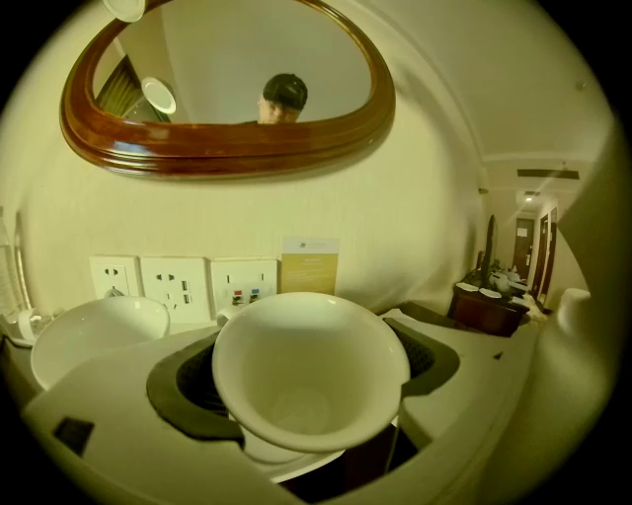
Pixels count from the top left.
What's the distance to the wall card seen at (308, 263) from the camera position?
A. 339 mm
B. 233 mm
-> B
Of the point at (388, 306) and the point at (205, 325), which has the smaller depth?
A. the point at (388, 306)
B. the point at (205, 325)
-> B
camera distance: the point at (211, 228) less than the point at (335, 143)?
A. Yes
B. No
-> A
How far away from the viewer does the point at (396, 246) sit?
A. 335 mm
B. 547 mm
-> A
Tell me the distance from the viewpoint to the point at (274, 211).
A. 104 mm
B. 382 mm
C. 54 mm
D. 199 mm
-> D
